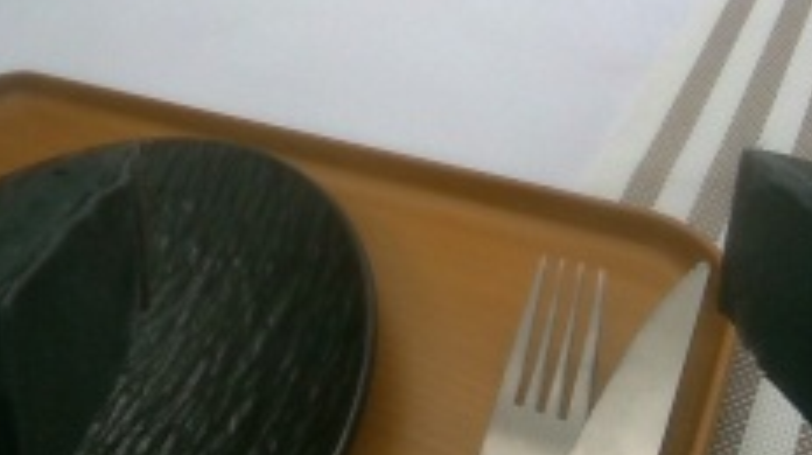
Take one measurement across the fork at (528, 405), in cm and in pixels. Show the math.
Physical size ≈ 2.2 cm
Edge pixels: (499, 396), (583, 422)
Size in the image = √((583 - 499)² + (422 - 396)²) = 88 px
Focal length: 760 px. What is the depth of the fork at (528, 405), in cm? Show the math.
Distance = focal length · physical size / size in the image = 760 · 2.2 / 88 = 19.0 cm
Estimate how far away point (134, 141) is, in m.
0.319
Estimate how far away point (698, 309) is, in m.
0.208
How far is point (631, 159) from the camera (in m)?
0.282
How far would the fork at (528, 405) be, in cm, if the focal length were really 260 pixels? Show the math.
Distance = focal length · physical size / size in the image = 260 · 2.2 / 88 = 6.5 cm
